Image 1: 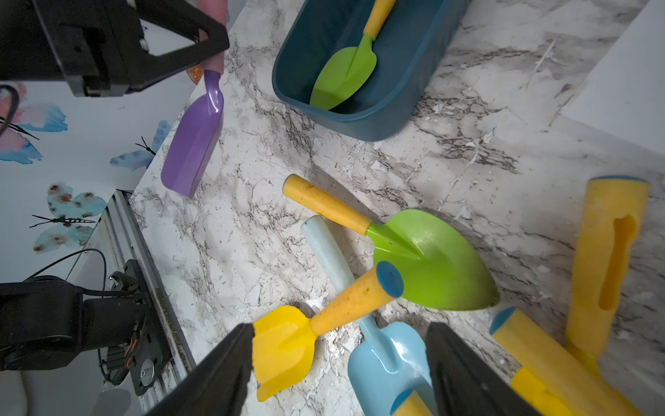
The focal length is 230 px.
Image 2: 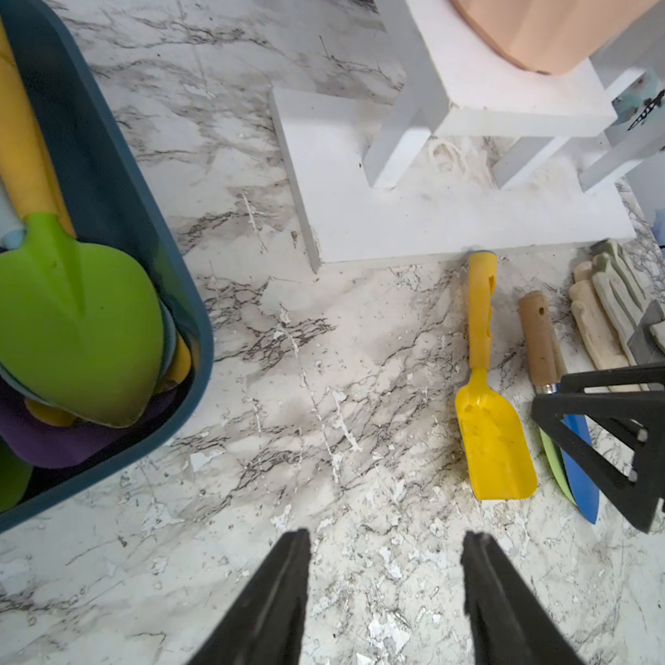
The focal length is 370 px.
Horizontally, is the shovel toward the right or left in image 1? right
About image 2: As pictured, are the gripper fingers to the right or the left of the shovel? left
